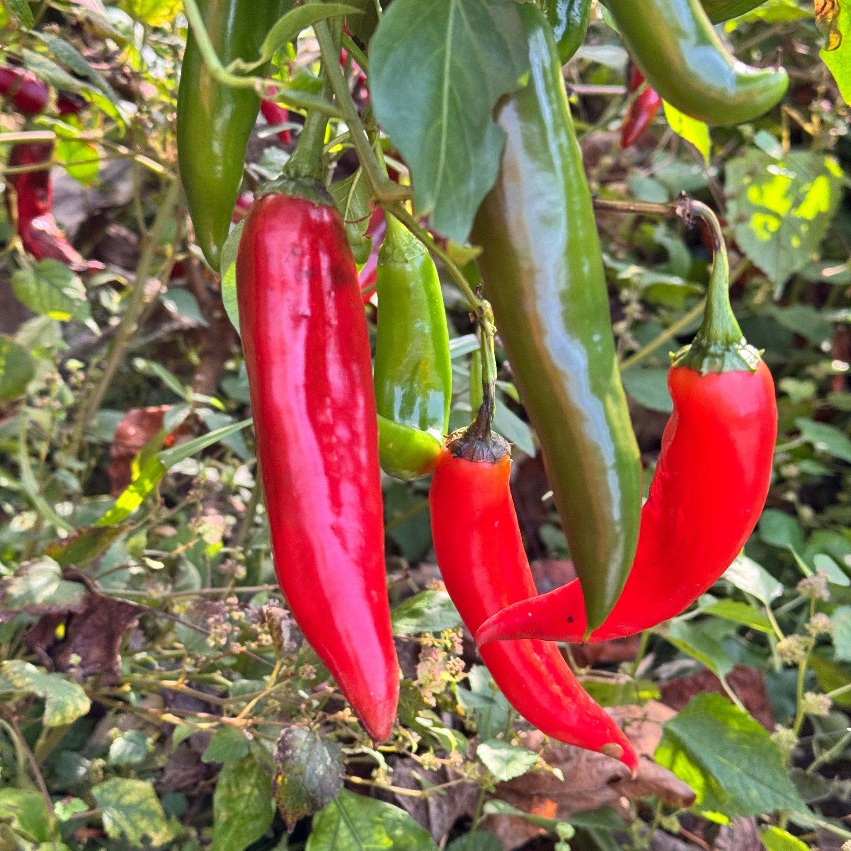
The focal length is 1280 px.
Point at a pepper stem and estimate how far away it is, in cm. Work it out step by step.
Location: (718, 309)
Endpoints: (667, 202), (735, 371)
Size in pixels = √((735 - 667)² + (371 - 202)²) = 182 px
Physical size ≈ 4.3 cm
Distance = focal length × physical size / size in pixels = 1280 × 4.3 / 182 = 30.2 cm
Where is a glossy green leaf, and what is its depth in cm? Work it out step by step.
Location: (726, 758)
Endpoints: (674, 717), (793, 809)
Size in pixels = √((793 - 674)² + (809 - 717)²) = 150 px
Physical size ≈ 5.1 cm
Distance = focal length × physical size / size in pixels = 1280 × 5.1 / 150 = 43.5 cm
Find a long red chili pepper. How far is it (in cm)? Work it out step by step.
Location: (317, 428)
Endpoints: (309, 117), (372, 738)
Size in pixels = √((372 - 309)² + (738 - 117)²) = 624 px
Physical size ≈ 13.2 cm
Distance = focal length × physical size / size in pixels = 1280 × 13.2 / 624 = 27.1 cm
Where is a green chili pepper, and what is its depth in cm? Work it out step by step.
Location: (409, 355)
Endpoints: (396, 220), (414, 478)
Size in pixels = √((414 - 396)² + (478 - 220)²) = 259 px
Physical size ≈ 6.7 cm
Distance = focal length × physical size / size in pixels = 1280 × 6.7 / 259 = 33.1 cm
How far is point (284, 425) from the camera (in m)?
0.271
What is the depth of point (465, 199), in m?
0.238
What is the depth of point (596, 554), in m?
0.255
